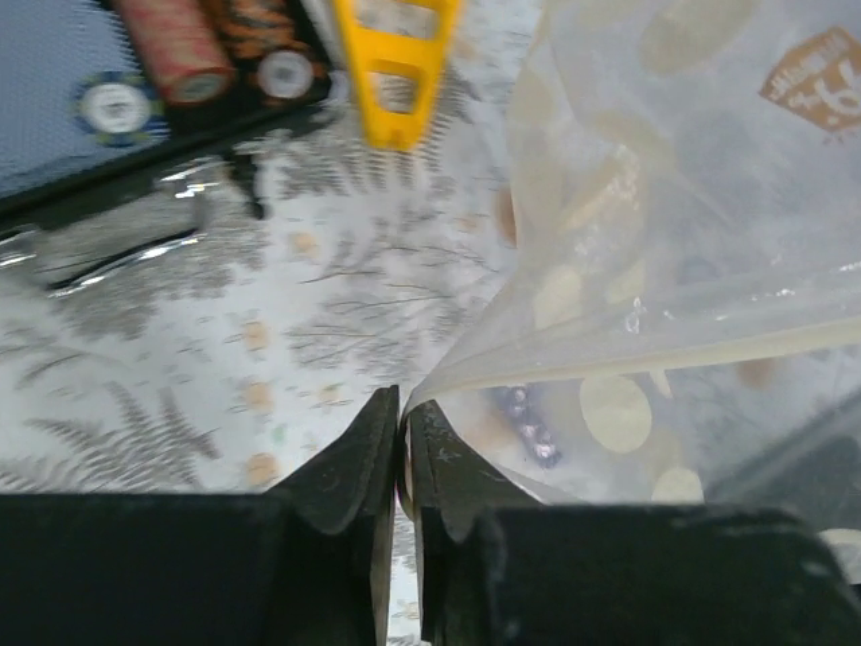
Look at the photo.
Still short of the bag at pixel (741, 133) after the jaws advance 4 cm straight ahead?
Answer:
Yes.
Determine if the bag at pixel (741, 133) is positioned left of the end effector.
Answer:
No.
